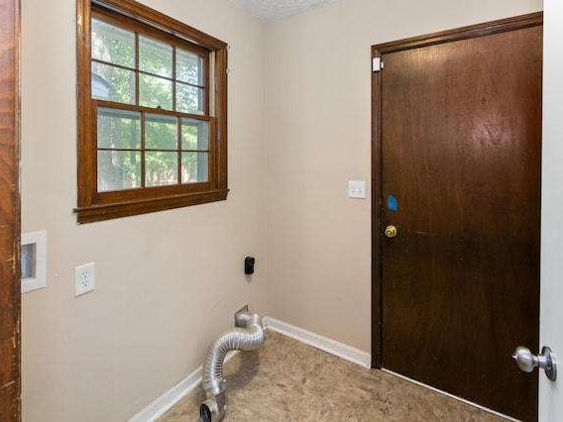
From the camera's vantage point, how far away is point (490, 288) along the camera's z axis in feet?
5.81

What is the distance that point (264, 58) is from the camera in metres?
2.49

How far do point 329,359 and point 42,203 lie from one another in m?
1.94

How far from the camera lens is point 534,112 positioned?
5.23 feet

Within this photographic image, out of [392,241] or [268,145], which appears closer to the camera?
[392,241]

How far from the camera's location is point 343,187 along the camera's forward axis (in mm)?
2214

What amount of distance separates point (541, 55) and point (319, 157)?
4.25ft

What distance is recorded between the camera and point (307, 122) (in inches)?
91.7

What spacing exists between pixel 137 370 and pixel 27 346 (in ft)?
1.91

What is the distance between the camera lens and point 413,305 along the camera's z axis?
2003 mm

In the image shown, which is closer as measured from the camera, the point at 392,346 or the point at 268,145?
the point at 392,346

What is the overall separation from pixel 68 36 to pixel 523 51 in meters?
2.11

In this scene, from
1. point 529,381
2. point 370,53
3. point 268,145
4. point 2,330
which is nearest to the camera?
point 2,330

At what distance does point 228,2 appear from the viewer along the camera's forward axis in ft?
6.99

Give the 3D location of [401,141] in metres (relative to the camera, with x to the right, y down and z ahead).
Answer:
(0.74, -0.43, 1.95)

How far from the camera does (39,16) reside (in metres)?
1.22

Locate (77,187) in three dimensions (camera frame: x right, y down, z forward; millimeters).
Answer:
(-880, -101, 1388)

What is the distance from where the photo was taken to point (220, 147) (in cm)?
213

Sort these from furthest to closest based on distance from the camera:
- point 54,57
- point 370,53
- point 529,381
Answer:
1. point 370,53
2. point 529,381
3. point 54,57

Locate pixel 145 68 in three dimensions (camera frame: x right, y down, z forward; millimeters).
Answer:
(-720, -751, 1696)

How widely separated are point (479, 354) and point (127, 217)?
206 cm

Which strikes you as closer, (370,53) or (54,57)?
(54,57)

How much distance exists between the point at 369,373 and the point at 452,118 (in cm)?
166
